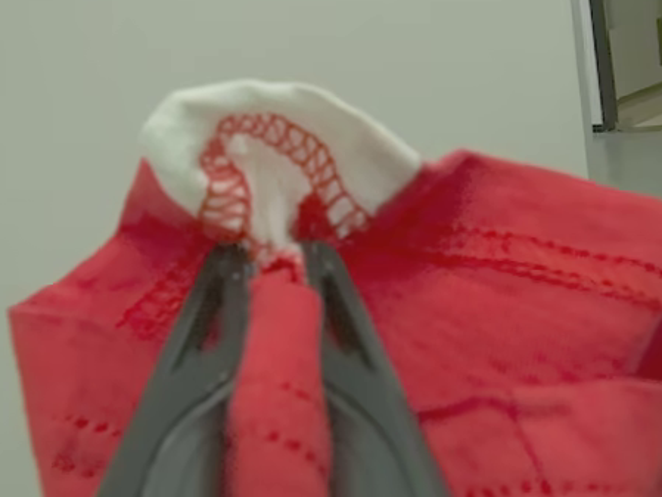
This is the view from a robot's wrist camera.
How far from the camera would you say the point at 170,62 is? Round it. Close to 58 cm.
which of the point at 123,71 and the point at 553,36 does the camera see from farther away It would be the point at 553,36.
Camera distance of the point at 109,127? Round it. 55 cm from the camera.
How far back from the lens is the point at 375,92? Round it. It's about 74 cm away.
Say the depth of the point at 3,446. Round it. Looks like 51 cm.
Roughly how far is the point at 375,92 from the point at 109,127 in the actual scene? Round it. Straight line: 30 cm.
